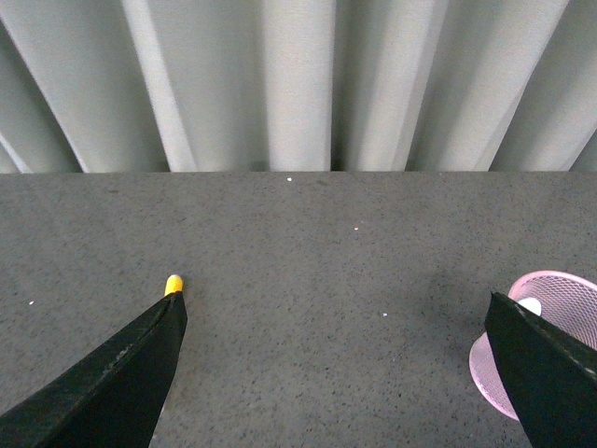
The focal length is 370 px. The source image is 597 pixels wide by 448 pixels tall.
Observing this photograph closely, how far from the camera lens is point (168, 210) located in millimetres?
477

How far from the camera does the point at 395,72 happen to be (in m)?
0.436

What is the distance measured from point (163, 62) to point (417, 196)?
35.4cm

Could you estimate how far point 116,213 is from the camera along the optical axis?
0.472 metres

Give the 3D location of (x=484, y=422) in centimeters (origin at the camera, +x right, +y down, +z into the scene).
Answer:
(15.4, 16.0, 30.6)

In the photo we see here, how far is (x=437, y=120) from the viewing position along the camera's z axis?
0.538 m

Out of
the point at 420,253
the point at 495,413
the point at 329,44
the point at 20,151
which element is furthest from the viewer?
the point at 20,151

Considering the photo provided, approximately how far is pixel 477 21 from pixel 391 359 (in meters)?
0.397

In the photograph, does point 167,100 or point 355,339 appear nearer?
point 355,339

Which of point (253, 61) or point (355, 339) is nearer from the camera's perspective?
point (355, 339)

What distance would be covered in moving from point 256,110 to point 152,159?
0.586 feet

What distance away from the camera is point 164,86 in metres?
0.434

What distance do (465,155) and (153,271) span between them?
0.448 metres

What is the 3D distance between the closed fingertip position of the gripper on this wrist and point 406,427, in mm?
257

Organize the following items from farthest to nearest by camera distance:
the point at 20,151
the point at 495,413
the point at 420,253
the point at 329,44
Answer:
1. the point at 20,151
2. the point at 420,253
3. the point at 329,44
4. the point at 495,413

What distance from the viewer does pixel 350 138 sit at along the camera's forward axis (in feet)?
1.762

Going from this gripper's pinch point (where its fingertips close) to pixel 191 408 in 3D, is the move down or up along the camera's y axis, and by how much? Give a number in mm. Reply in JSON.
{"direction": "down", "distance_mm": 128}

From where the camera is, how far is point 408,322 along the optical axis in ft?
1.214

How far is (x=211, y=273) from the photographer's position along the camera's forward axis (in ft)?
1.332

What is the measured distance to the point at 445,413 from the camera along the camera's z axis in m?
0.310

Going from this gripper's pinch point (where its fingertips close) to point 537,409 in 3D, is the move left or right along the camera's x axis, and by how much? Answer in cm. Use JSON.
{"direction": "right", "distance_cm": 4.4}

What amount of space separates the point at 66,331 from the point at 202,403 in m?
0.157

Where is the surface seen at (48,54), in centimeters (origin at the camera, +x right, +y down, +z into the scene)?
(-26.8, -18.8, 39.6)

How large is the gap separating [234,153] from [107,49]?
194mm

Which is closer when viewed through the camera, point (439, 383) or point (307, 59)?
point (439, 383)

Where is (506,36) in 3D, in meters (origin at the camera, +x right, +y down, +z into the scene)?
(0.236, -0.219, 0.418)

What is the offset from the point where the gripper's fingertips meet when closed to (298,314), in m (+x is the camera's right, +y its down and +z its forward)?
(-0.008, 0.063, 0.272)
